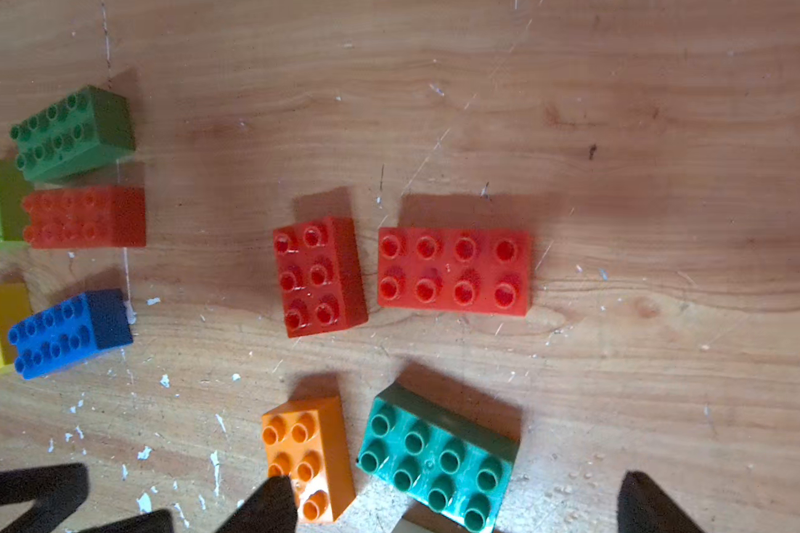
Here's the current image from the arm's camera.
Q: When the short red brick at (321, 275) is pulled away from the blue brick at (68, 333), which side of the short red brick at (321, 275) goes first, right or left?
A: right
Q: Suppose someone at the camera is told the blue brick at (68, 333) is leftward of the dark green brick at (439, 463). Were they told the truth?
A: yes
